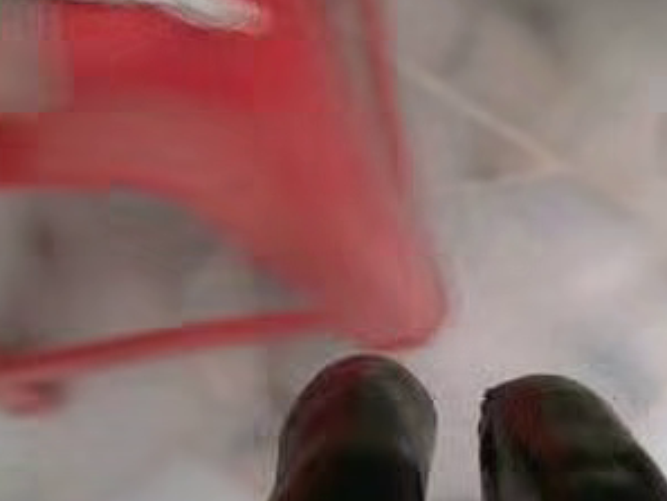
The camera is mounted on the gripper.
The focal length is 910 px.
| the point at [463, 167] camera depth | 637 mm |
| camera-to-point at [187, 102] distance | 237 mm |
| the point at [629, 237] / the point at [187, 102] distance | 445 mm |
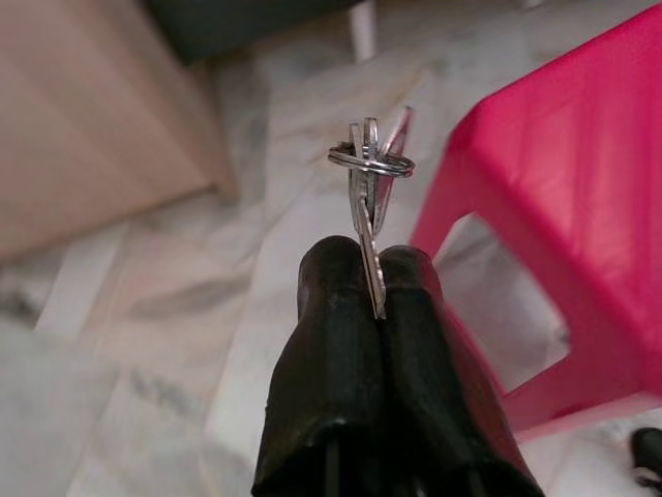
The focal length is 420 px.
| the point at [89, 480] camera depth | 691 mm |
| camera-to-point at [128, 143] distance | 629 mm |
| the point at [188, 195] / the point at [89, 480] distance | 538 mm |
